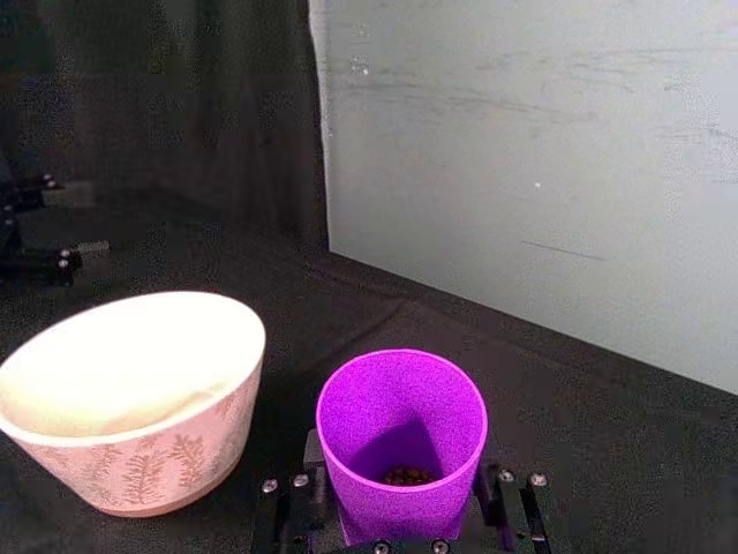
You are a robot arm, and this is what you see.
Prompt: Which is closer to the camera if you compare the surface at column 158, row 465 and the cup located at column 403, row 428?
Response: The cup located at column 403, row 428

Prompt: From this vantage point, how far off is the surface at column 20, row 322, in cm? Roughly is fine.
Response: Approx. 43 centimeters

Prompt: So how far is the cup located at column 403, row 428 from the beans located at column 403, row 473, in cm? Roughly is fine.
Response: Approx. 2 centimeters

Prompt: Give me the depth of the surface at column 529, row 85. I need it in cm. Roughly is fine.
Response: Approx. 62 centimeters

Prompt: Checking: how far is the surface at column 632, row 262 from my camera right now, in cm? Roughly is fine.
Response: Approx. 62 centimeters

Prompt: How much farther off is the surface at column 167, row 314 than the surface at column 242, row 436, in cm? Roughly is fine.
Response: Approx. 4 centimeters

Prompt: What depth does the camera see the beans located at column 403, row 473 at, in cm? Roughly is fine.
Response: Approx. 17 centimeters

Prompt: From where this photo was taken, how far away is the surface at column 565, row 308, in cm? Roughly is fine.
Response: Approx. 70 centimeters

